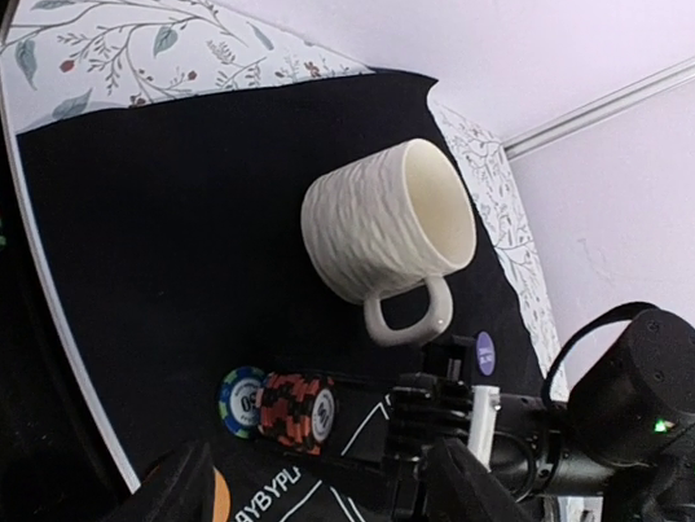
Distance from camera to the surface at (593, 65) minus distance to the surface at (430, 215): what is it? The gap is 9 inches.
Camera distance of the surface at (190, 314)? Depth: 9 inches.
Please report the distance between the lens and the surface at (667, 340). About 6 inches from the camera.
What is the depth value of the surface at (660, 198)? Maybe 25 inches.
